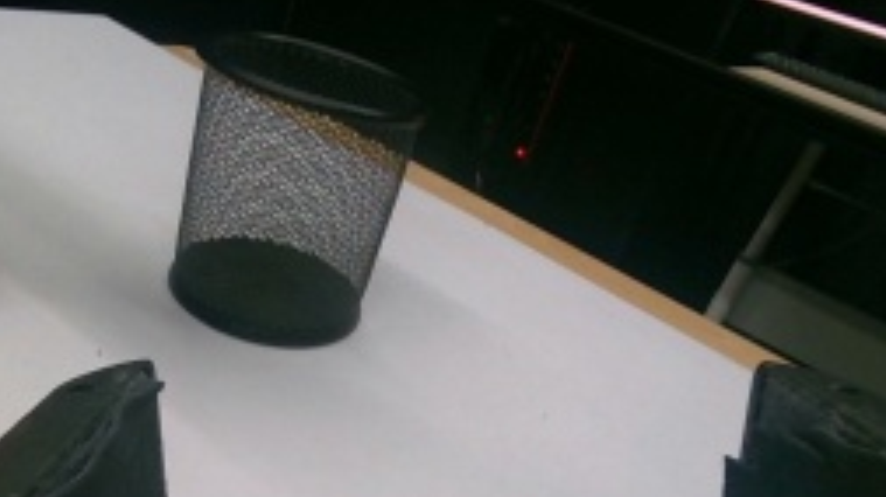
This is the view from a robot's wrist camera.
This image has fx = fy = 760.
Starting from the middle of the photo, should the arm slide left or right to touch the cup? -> left
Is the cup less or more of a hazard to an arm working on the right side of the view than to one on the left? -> less
